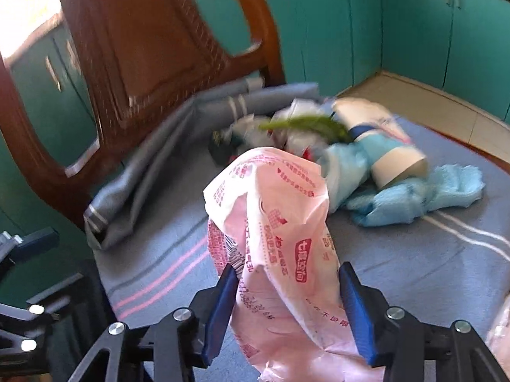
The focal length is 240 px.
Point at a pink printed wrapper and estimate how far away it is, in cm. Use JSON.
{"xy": [282, 251], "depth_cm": 9.5}
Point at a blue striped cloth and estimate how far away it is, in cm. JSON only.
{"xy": [428, 286], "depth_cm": 15.1}
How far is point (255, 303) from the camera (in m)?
0.099
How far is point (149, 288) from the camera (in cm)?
18.6
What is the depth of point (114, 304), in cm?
16.9
